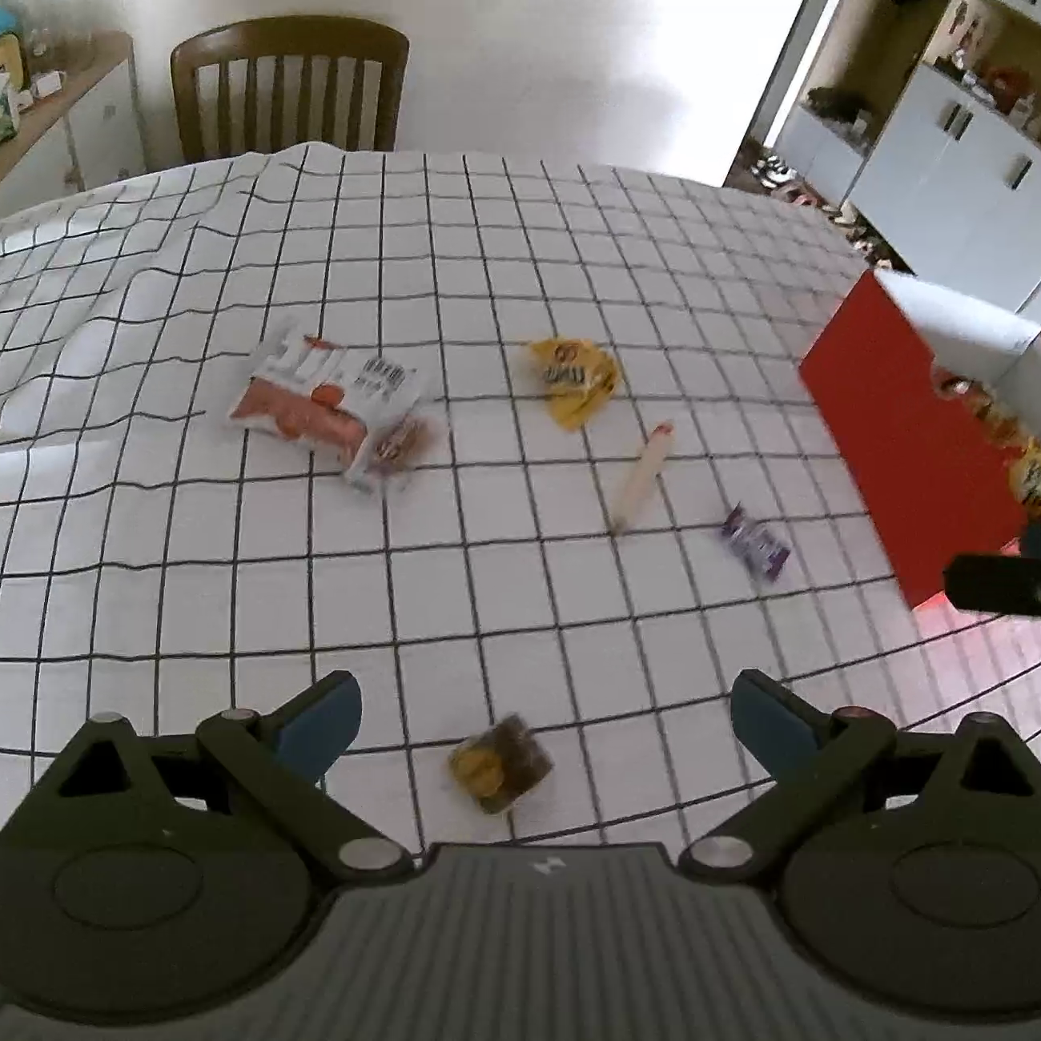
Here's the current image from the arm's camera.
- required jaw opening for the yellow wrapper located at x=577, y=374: 0.044 meters
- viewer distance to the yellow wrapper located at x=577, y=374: 0.327 meters
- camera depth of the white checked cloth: 0.243 meters
